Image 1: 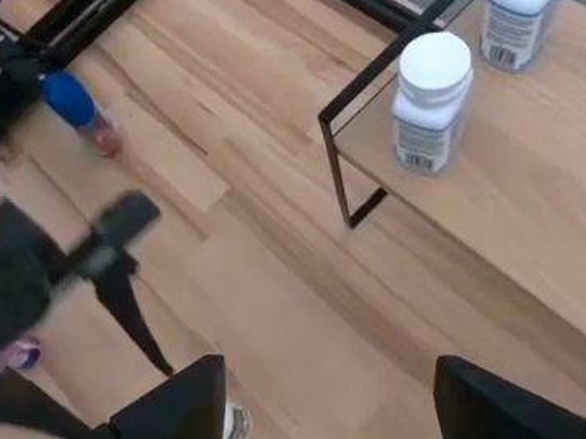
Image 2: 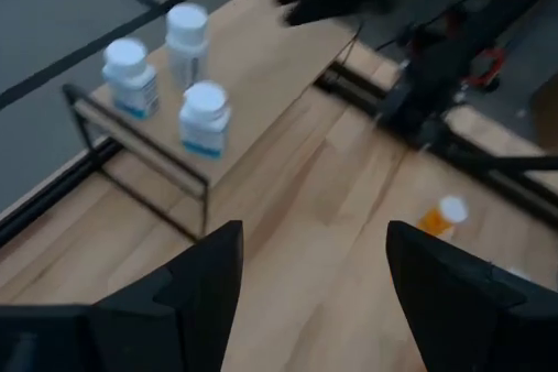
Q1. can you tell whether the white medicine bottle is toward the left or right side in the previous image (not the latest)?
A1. right

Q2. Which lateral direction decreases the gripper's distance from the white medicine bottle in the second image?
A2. left

